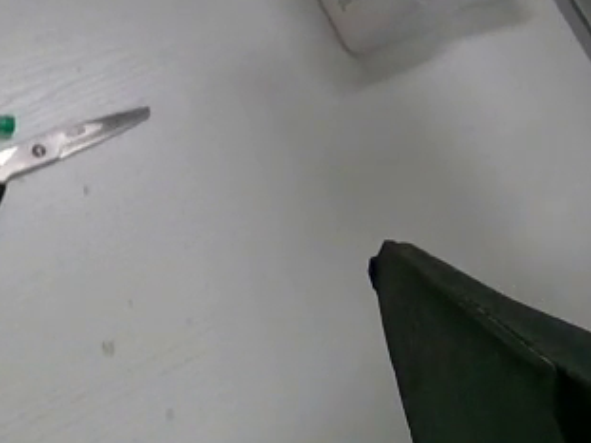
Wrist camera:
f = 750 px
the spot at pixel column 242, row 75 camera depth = 458 millimetres
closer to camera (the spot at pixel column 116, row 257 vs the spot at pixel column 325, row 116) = the spot at pixel column 116, row 257
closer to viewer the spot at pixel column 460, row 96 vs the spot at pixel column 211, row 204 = the spot at pixel column 211, row 204
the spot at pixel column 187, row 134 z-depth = 427 millimetres
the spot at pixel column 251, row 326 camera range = 415 millimetres
